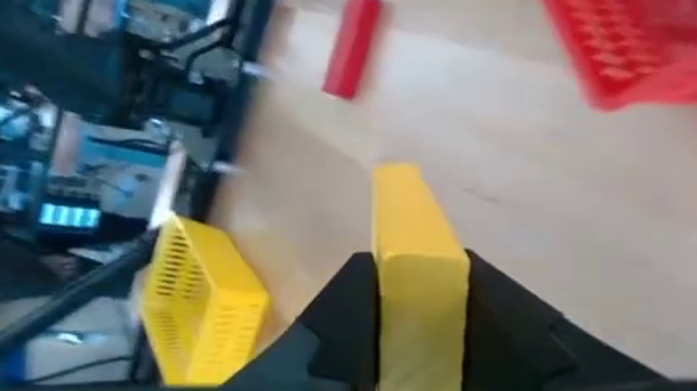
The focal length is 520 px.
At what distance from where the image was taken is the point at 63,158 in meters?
1.667

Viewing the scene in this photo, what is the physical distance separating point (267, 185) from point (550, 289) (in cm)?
29.6

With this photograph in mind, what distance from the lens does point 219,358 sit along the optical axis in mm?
421

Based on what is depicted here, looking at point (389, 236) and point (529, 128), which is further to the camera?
point (529, 128)

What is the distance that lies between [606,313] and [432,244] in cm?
15.3

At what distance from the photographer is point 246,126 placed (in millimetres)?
526

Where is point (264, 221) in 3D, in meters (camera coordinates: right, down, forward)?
(-0.074, 0.023, 0.467)

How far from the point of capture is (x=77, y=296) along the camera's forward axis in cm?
53.8

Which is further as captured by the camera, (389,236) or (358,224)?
(358,224)

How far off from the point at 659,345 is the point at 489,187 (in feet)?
0.351

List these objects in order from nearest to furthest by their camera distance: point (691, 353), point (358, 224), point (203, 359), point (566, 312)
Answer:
point (691, 353)
point (566, 312)
point (358, 224)
point (203, 359)

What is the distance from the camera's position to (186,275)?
0.527 m

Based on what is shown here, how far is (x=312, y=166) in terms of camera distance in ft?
1.358

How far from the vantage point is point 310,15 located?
17.89 inches

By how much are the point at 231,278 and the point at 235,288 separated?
16 mm

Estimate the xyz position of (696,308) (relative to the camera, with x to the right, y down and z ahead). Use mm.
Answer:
(125, 41, 180)

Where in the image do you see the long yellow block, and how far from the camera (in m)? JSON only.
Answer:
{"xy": [416, 283], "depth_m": 0.085}

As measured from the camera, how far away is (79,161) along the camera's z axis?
5.553 ft
